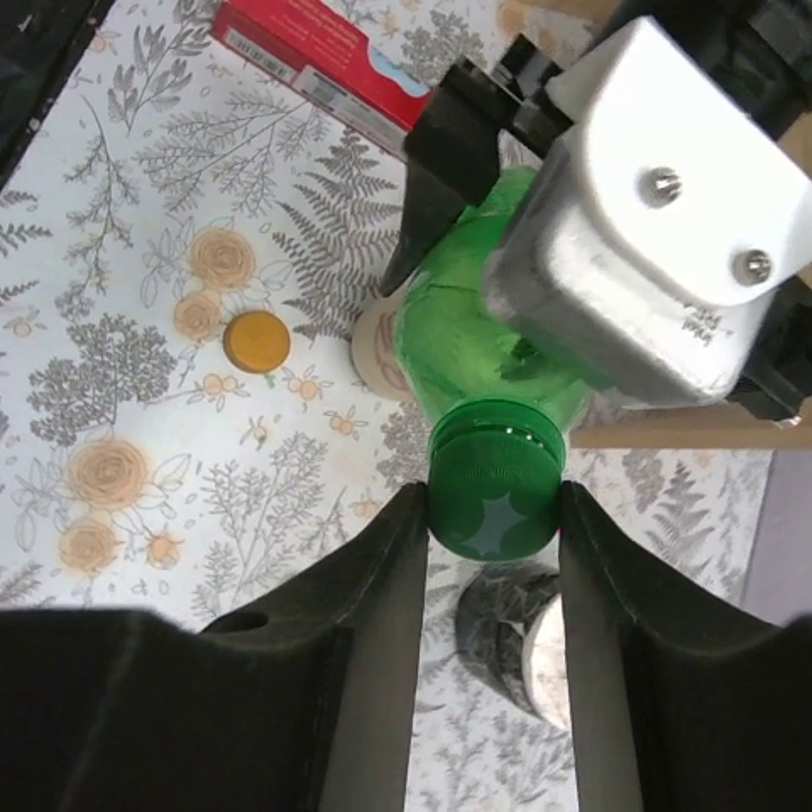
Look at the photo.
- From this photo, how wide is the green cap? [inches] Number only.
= 1.1
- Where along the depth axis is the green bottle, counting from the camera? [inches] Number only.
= 6.0
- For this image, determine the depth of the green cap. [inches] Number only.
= 5.6
